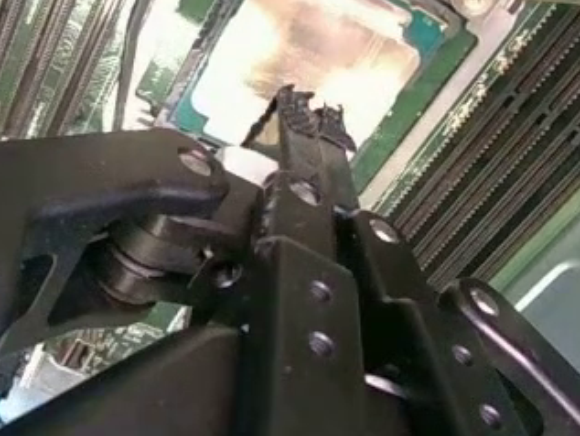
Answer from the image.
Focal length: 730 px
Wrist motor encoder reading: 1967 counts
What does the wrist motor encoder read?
1967 counts
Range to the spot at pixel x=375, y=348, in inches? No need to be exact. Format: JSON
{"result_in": 4}
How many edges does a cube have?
12 edges
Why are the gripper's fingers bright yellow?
The gripper's fingers are actually black, not yellow.
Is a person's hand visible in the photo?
No, no person's hand is visible.
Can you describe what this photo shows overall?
A black robot gripper reaches over a green computer circuit board. Beyond its fingertips is a processor with a shiny metal top, and long rows of slots run along both sides of it.
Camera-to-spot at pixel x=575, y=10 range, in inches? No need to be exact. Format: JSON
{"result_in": 6}
